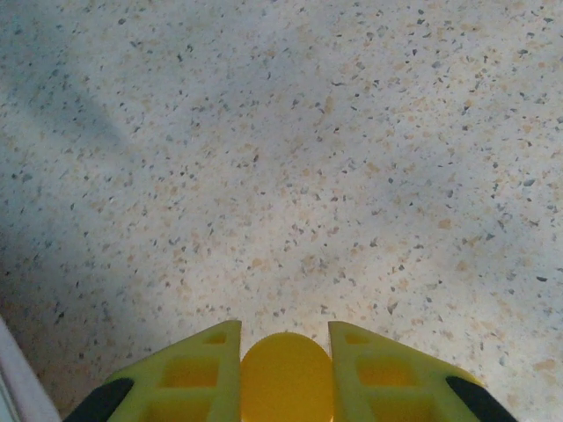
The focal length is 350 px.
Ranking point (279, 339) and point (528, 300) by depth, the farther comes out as point (528, 300).
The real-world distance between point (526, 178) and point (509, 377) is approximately 7.5 cm.
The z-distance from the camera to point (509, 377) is 12.5 cm.
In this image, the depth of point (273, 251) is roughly 14.4 cm.
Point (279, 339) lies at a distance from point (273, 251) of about 4.8 cm.
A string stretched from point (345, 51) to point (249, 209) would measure 8.2 cm.
